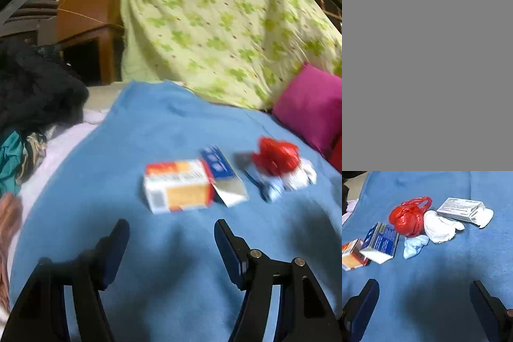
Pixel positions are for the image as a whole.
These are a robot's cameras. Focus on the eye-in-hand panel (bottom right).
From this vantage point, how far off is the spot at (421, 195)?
0.444 m
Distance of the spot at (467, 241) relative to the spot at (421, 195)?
0.257 m
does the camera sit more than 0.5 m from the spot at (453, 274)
no
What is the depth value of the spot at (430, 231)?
0.270 m
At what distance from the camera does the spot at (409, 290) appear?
0.254 m
